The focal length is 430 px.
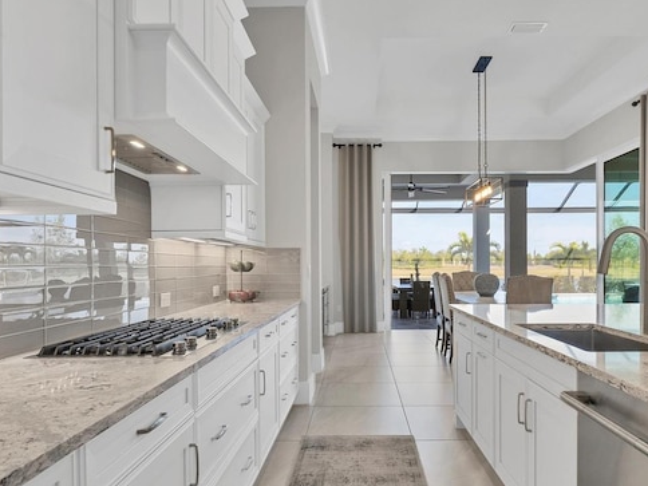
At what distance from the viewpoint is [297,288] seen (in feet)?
11.8

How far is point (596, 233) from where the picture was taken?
651cm

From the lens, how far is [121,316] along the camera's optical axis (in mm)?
2197

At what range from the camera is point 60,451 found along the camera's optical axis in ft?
2.56

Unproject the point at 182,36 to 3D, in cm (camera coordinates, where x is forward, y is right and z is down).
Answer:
(155, -48, -71)

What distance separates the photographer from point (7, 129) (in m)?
1.05

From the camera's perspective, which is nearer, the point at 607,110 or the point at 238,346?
the point at 238,346

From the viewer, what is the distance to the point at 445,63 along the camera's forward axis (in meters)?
5.06

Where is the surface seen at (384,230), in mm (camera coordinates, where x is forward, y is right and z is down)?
(7390, 1066, -202)

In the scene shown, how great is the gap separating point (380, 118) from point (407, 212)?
4598 mm

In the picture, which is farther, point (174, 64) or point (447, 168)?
point (447, 168)

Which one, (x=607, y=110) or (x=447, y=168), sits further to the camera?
(x=447, y=168)

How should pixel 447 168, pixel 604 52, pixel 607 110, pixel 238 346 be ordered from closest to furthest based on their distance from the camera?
1. pixel 238 346
2. pixel 604 52
3. pixel 607 110
4. pixel 447 168

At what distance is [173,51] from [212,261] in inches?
83.0

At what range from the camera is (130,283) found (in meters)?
2.29

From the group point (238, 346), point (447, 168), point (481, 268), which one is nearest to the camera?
point (238, 346)

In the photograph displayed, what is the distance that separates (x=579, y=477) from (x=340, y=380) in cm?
310

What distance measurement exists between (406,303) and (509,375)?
24.0 ft

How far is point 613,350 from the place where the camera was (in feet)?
6.10

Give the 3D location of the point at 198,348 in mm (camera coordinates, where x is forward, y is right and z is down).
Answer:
(1614, -456, 391)

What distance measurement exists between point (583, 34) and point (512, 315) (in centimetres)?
308

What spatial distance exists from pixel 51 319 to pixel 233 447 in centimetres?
87

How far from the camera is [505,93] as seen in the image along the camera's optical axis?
5.91m
